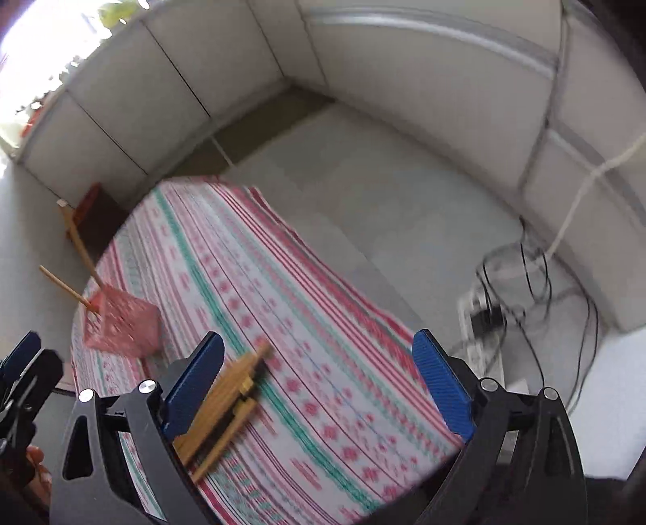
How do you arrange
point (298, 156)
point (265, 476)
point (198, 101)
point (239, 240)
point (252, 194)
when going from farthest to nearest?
point (198, 101) → point (298, 156) → point (252, 194) → point (239, 240) → point (265, 476)

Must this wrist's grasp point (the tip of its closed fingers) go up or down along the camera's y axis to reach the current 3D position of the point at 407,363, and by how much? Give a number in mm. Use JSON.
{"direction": "down", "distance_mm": 50}

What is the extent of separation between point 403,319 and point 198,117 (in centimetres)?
115.7

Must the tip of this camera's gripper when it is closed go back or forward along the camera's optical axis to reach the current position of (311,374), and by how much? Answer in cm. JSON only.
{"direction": "forward", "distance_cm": 8.9}

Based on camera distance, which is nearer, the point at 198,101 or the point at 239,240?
the point at 239,240

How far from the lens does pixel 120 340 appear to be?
218 millimetres

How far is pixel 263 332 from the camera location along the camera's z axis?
0.822ft

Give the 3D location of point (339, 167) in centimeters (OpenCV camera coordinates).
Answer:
(5.9, -28.8, 67.9)

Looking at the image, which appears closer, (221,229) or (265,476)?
(265,476)

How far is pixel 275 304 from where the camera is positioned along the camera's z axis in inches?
10.18

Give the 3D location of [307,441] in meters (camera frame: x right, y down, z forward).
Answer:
(-0.010, 0.163, 0.191)

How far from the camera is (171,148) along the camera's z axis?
929 millimetres

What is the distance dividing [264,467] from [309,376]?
0.379 ft

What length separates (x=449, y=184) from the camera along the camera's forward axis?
0.56m

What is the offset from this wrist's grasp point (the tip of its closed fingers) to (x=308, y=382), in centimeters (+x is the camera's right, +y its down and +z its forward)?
(-1.1, 7.2, 8.6)

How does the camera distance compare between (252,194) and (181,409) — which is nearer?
(181,409)

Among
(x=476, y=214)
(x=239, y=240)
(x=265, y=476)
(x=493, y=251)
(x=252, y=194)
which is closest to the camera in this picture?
(x=265, y=476)

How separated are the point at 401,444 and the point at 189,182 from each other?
55.1cm

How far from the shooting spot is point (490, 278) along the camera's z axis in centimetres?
43.2

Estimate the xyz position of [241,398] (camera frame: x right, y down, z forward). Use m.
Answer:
(-0.080, 0.136, 0.223)

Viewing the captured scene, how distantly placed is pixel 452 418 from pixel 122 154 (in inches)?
51.10

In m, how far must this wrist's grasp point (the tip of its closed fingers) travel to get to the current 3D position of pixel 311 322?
0.11

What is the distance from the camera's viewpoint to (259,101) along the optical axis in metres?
1.01

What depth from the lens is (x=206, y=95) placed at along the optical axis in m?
0.84

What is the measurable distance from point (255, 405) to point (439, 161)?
0.70 metres

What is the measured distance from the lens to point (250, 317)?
262mm

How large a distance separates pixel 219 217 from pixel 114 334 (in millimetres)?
225
